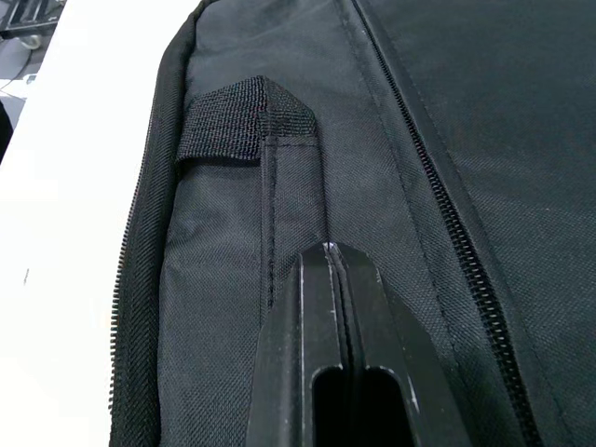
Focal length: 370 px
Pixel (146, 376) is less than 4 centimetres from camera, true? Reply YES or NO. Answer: NO.
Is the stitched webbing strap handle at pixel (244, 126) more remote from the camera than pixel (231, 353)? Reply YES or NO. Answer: YES.
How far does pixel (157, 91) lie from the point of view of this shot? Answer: About 0.155 metres.
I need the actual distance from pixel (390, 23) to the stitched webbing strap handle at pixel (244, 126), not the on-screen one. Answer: About 0.083 metres.
